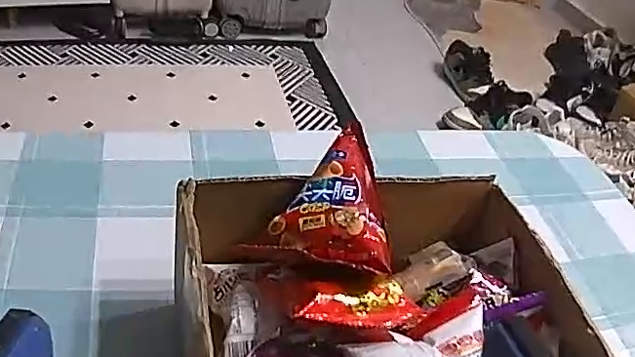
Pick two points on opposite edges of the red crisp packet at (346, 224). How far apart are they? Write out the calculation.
Actual size ≈ 6.0 cm
Endpoints: (302, 187), (391, 261)
Size in pixels = √((391 - 302)² + (261 - 187)²) = 116 px
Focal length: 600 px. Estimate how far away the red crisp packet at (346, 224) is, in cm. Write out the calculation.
Depth = focal length × actual size / size in pixels = 600 × 6.0 / 116 = 31.0 cm
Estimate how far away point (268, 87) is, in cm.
154.8
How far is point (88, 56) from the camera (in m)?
1.590
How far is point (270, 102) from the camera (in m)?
1.485
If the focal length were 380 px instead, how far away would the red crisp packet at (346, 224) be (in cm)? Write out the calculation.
Depth = focal length × actual size / size in pixels = 380 × 6.0 / 116 = 19.7 cm
